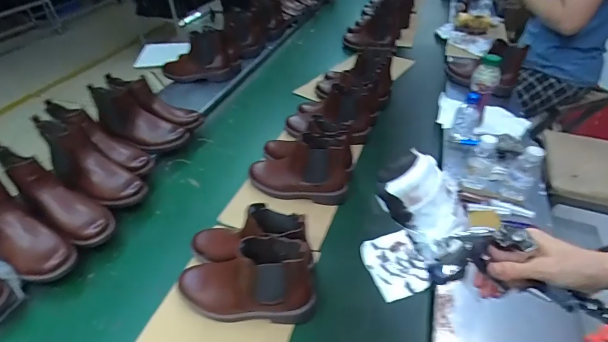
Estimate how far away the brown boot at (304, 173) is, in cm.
82.7
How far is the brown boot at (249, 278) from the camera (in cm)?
59.7
